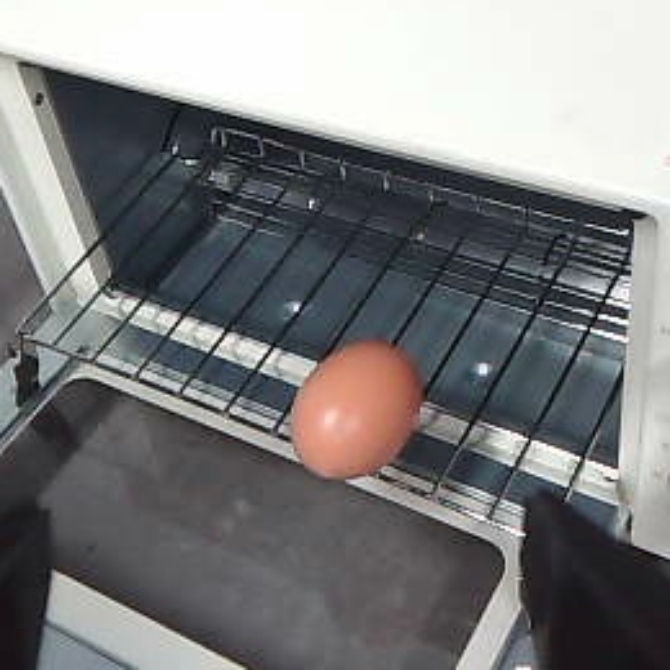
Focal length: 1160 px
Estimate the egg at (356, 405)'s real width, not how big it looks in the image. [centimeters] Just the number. 4.5
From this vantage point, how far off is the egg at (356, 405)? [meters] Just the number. 0.441
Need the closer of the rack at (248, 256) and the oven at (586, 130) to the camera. oven
